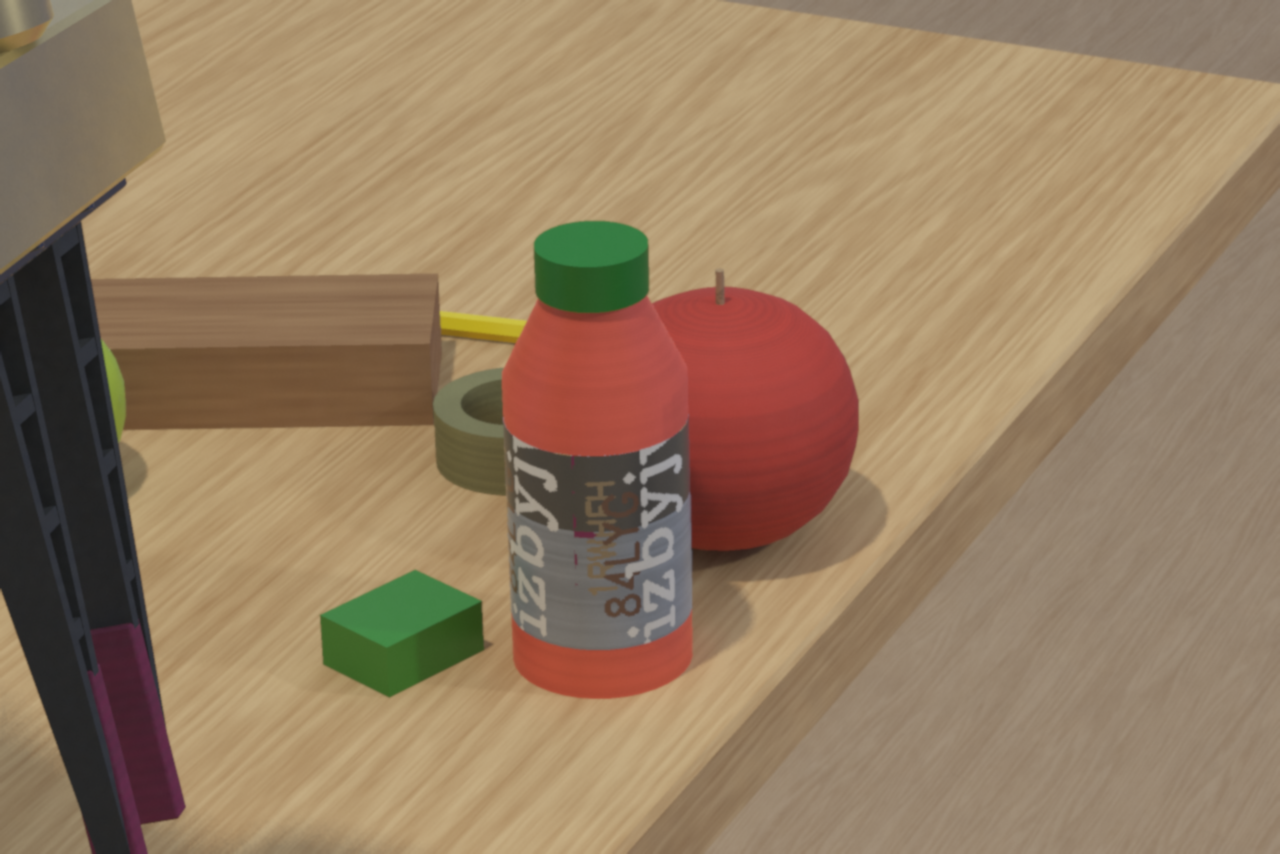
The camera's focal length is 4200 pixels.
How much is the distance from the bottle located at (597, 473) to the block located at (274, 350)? Taking depth into account, the bottle located at (597, 473) and the block located at (274, 350) are 7.8 inches apart.
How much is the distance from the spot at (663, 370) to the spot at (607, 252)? Taking depth into account, the spot at (663, 370) and the spot at (607, 252) are 1.4 inches apart.
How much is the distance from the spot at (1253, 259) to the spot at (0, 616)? Taking depth into account, the spot at (1253, 259) and the spot at (0, 616) are 95.8 inches apart.
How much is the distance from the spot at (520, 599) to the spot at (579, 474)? Taking depth into account, the spot at (520, 599) and the spot at (579, 474) are 1.9 inches apart.
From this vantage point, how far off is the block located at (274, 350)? From where the picture was taken, the block located at (274, 350) is about 49.6 inches away.
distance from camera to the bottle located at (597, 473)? The range from the camera to the bottle located at (597, 473) is 42.9 inches.
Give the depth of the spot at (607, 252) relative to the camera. Measured from the camera, the spot at (607, 252) is 42.6 inches away.
